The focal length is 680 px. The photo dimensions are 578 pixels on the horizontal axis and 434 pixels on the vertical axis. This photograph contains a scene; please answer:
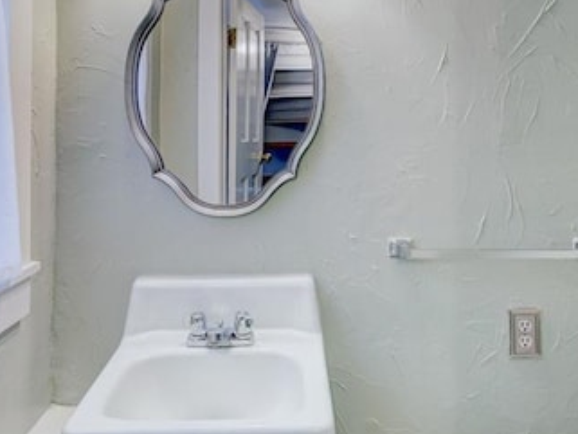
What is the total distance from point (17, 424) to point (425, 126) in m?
1.11

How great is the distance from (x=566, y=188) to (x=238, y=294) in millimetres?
811

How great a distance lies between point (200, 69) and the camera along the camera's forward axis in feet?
5.17

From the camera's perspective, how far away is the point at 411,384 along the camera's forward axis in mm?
1594

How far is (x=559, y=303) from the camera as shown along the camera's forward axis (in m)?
1.60

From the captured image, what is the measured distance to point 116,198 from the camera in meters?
1.60

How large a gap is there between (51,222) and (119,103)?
0.32m

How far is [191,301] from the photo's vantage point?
1.54 meters

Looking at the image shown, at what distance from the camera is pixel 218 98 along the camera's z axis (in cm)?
157

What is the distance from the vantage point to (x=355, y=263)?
1.60m

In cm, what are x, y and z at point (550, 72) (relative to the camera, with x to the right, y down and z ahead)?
(61, -34, 160)

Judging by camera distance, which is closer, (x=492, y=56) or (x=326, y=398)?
(x=326, y=398)

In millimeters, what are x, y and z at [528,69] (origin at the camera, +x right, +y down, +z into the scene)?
(560, -343, 1598)

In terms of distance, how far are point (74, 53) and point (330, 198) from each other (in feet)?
2.24

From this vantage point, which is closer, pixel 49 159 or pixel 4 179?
pixel 4 179

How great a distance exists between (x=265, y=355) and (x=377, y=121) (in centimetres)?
60

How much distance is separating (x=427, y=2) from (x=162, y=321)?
96cm

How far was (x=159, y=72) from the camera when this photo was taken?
5.17 ft

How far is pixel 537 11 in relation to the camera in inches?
62.9

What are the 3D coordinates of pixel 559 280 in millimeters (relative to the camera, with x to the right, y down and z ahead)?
(643, 151, 1601)

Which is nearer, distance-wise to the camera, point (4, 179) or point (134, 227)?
point (4, 179)
